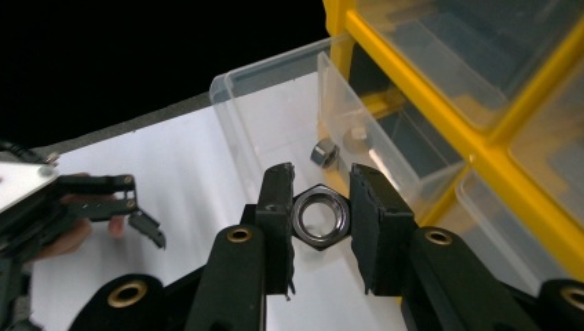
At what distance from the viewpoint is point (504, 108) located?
118 millimetres

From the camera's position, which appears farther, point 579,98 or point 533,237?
point 533,237

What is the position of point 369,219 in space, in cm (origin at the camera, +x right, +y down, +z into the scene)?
(2.1, 1.5, 8.0)

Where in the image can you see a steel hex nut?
(320, 219)

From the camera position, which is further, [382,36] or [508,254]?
[382,36]

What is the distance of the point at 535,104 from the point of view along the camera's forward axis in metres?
0.107

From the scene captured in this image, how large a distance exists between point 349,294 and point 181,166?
25.9 centimetres

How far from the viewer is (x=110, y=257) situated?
1.090 ft

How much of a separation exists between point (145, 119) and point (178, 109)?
4.95 inches

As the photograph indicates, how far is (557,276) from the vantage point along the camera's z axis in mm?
117

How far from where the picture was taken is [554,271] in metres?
0.118

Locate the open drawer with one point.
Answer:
(276, 104)

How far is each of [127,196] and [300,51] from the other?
19.1 cm

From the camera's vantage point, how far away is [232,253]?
0.207 feet

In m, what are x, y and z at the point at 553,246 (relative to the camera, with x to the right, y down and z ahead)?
(0.099, 0.031, 0.113)

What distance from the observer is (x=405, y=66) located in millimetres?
165

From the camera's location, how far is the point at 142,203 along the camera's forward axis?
0.367 metres

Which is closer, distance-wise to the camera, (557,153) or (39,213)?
(557,153)
